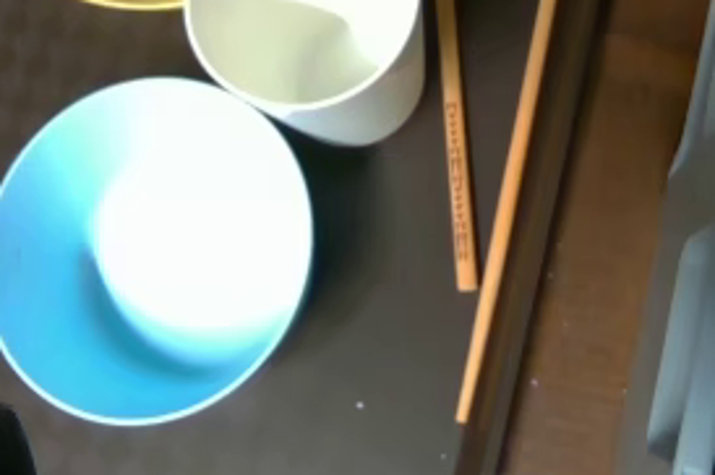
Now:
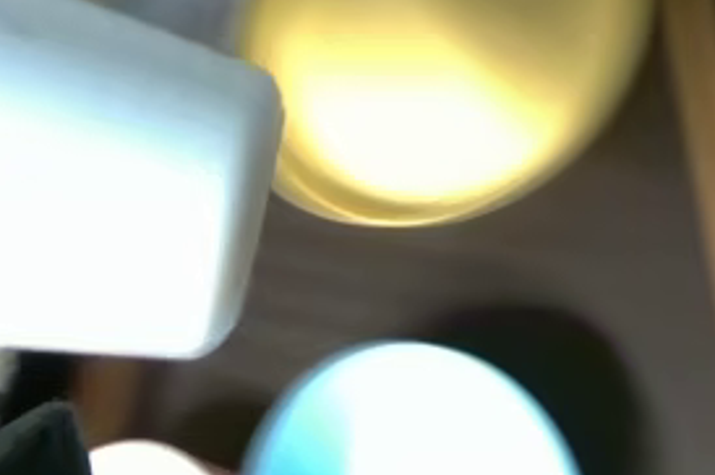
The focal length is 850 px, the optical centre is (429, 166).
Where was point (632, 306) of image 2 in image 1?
hidden
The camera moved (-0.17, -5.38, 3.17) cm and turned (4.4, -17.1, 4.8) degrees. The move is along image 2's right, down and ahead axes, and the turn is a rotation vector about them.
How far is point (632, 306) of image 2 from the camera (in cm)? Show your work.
In image 1: hidden, so can't triangulate
Depth by eye ≈ 30.7 cm
